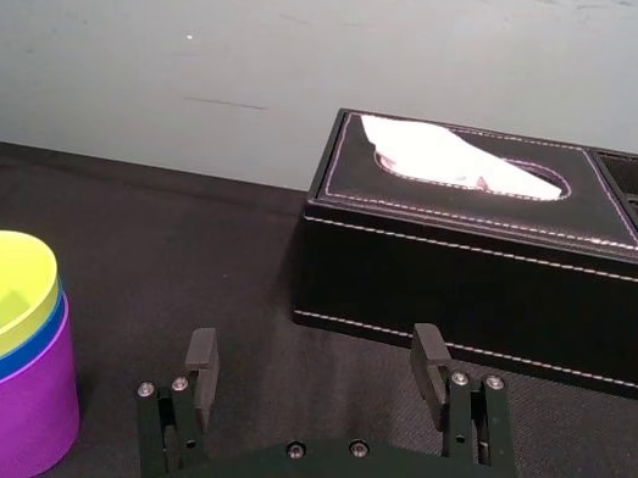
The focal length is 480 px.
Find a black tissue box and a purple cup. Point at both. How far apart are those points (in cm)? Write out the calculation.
Black tissue box: pixel (551, 289), depth ≈ 24.4 cm
Purple cup: pixel (17, 423), depth ≈ 18.9 cm
Offset across the image ≈ 24.7 cm
Depth offset = 24.4 − 18.9 = 5.5 cm
Distance = √(offset across the image² + depth offset²) = √(24.7² + 5.5²) = 25.3 cm
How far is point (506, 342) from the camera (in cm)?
27.2
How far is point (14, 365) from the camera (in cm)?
17.2
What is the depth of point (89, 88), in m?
0.726
